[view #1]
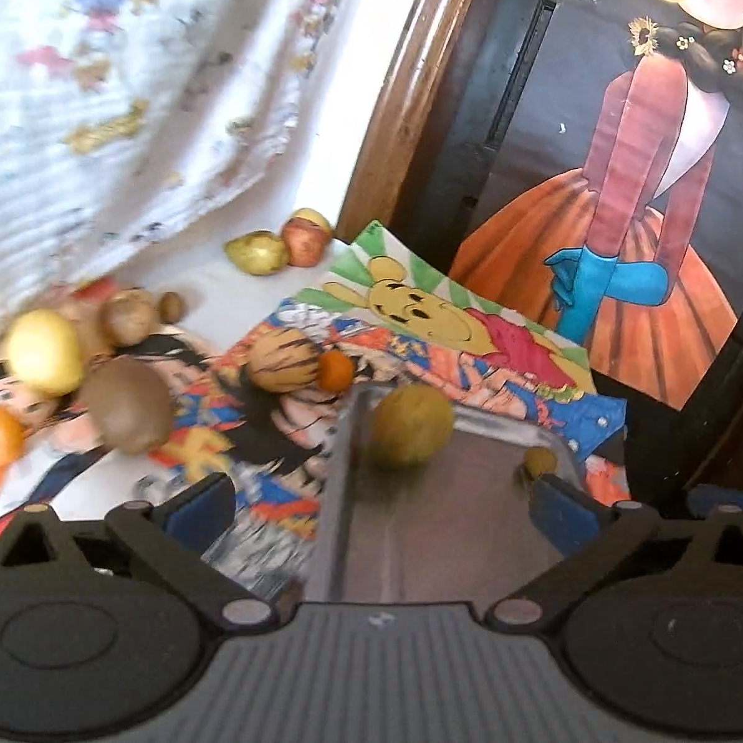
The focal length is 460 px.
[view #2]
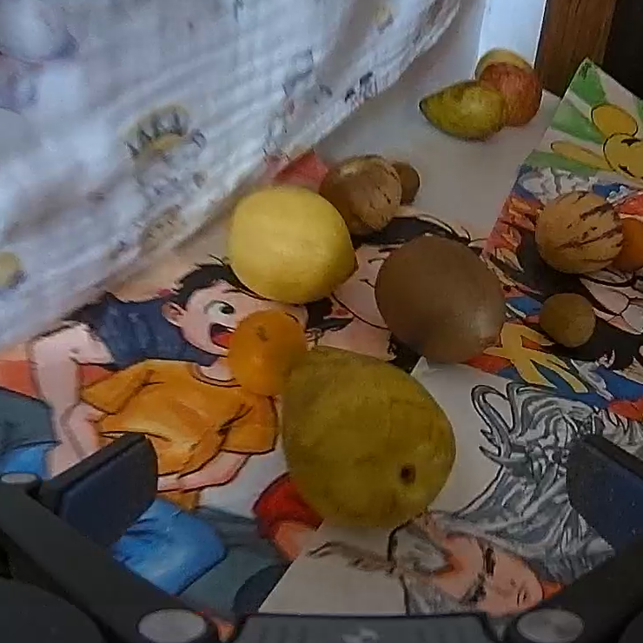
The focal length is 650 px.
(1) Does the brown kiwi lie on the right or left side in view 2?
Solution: right
